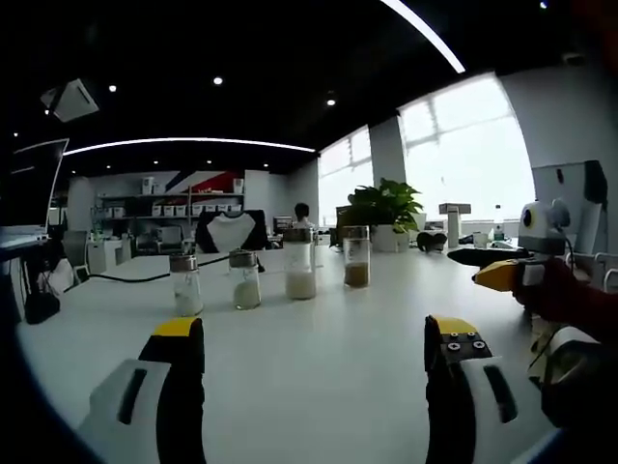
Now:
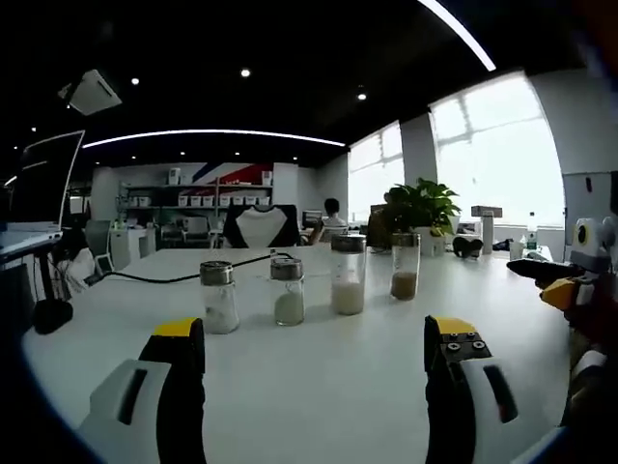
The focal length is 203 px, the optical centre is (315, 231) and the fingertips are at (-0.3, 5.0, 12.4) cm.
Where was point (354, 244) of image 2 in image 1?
[302, 234]
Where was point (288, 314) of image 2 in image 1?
[245, 299]
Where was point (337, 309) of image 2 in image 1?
[291, 295]
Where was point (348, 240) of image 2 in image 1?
[296, 231]
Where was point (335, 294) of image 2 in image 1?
[289, 281]
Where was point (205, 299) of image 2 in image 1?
[174, 287]
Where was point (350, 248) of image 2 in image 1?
[298, 239]
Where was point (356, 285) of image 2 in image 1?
[309, 274]
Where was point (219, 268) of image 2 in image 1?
[185, 256]
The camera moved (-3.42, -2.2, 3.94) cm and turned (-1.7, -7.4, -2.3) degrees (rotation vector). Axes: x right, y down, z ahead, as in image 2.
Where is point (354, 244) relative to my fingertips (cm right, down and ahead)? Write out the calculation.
In image 1: (302, 234)
Lens distortion: small
With the camera's turn undone = (302, 234) rotated by (1.7, 7.4, 2.3) degrees = (328, 228)
Disparity in x = 328 − 354 = -26 px
Pixels from centre = 328 − 315 = 13 px
Depth = (focal length × move right − pixels from centre × move ahead) ÷ disparity = (203 × (-3.42) − 13 × 3.94) ÷ (-26) = (-694.26 − 51.22) ÷ (-26) = -745.48 ÷ (-26) = 28.7 cm
Right of the camera = (x − centre x) × depth ÷ focal length = (354 − 315) × 28.7 ÷ 203 = 5.5 cm
Down from the camera = (y − centre y) × depth ÷ focal length = (244 − 231) × 28.7 ÷ 203 = 1.8 cm
Offset = (right, down, depth) − fingertips = (5.5, 1.8, 28.7) − (-0.3, 5.0, 12.4) = (5.8, -3.2, 16.3) cm
Would closing now pinch that exact spot? no
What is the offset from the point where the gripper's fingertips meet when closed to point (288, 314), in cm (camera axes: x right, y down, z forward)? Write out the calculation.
In image 1: (245, 299)
Lens distortion: small
With the camera's turn undone = (245, 299) rotated by (1.7, 7.4, 2.3) degrees = (271, 288)
Disparity in y = 288 − 314 = -26 px
Pixels from centre = 288 − 231 = 57 px
Depth = (focal length × move down − pixels from centre × move ahead) ÷ disparity = (203 × (-2.2) − 57 × 3.94) ÷ (-26) = (-446.6 − 224.58) ÷ (-26) = -671.18 ÷ (-26) = 25.8 cm
Right of the camera ≈ -3.8 cm
Down from the camera ≈ 11.3 cm
Offset = (right, down, depth) − fingertips = (-3.8, 11.3, 25.8) − (-0.3, 5.0, 12.4) = (-3.5, 6.3, 13.4) cm
Would closing now pinch that exact spot? no
